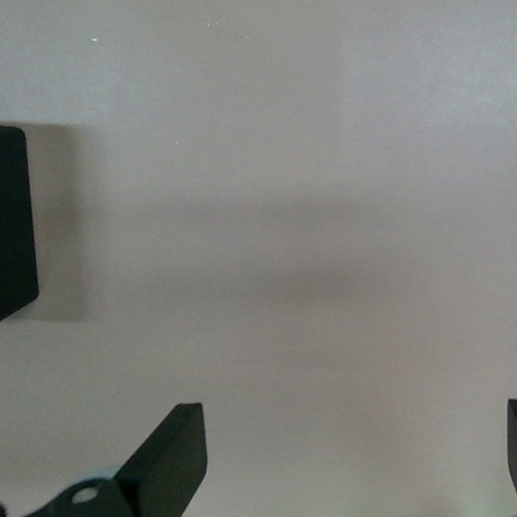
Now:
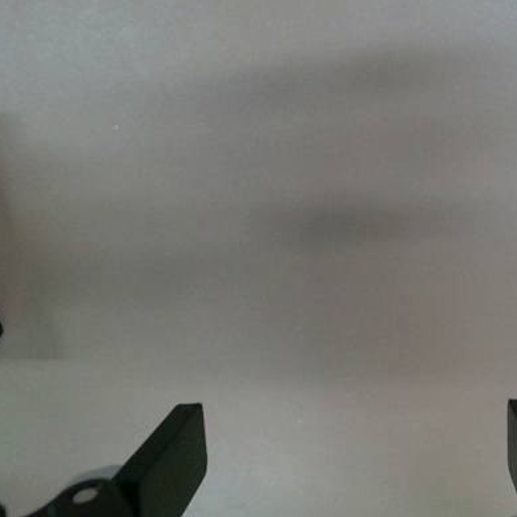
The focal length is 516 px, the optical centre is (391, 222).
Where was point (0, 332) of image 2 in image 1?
[36, 294]
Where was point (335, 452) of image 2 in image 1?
[299, 404]
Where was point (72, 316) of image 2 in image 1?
[104, 284]
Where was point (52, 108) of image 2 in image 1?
[134, 124]
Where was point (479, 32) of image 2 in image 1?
[424, 103]
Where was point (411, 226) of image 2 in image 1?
[373, 222]
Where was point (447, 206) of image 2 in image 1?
[398, 209]
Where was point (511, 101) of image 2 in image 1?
[441, 145]
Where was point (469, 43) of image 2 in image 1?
[418, 109]
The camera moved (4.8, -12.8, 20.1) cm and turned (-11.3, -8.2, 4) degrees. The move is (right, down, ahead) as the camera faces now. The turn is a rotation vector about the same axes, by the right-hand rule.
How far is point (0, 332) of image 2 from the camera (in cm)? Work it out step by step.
Match in image 1: (36, 294)
Lens distortion: too large to triangulate
Depth by eye ≈ 52.8 cm
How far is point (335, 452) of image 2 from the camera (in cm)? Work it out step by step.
Match in image 1: (299, 404)
Lens distortion: small
Without the rotation = (299, 404) rotated by (11.3, 8.2, -4) degrees = (385, 297)
Shift in y = 297 - 452 = -155 px
Pixels from centre = 297 - 222 = 75 px
Depth = (focal length · move down - pixels from centre · move ahead) / shift = (516 · (-12.8) - 75 · 20.1) / (-155) = (-6604.8 - 1507.5) / (-155) = -8112.3 / (-155) = 52.3 cm
